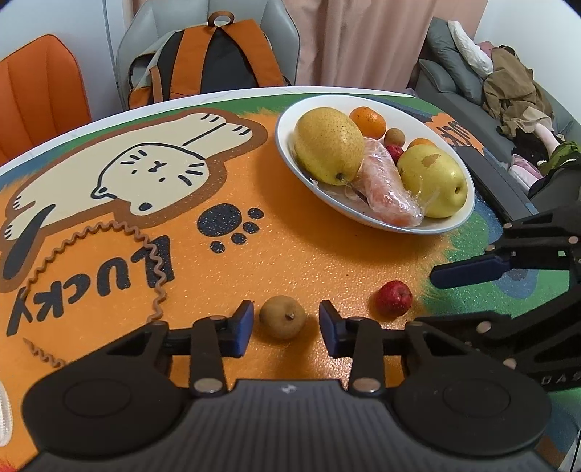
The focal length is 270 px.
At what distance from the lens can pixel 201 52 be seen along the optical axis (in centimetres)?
47.2

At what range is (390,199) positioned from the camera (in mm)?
174

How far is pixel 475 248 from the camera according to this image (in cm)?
23.2

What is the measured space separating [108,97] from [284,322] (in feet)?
3.036

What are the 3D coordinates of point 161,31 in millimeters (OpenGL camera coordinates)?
(-323, 539, -475)

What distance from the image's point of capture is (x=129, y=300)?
0.544 ft

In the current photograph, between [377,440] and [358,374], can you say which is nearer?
[377,440]

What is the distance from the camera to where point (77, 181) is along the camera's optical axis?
22.3 cm

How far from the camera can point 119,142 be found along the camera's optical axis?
0.264 metres

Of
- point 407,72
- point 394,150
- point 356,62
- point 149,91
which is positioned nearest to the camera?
point 394,150

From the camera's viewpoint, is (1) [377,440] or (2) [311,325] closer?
(1) [377,440]

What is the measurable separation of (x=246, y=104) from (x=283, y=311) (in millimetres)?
291

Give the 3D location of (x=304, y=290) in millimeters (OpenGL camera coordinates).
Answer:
(11, -34, -188)

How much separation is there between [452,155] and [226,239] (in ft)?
0.854

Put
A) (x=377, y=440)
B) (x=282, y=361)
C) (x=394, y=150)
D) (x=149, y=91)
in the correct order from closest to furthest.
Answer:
(x=377, y=440) < (x=282, y=361) < (x=394, y=150) < (x=149, y=91)

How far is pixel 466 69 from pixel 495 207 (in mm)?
1885

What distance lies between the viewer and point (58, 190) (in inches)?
8.41

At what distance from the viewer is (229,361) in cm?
15.4

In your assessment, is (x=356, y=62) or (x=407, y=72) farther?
(x=407, y=72)

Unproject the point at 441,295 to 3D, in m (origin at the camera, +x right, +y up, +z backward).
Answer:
(0.128, -0.044, -0.197)

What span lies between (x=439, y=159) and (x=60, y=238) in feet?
1.117

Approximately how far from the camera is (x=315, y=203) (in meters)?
0.236

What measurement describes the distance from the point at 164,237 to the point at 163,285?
0.042 m
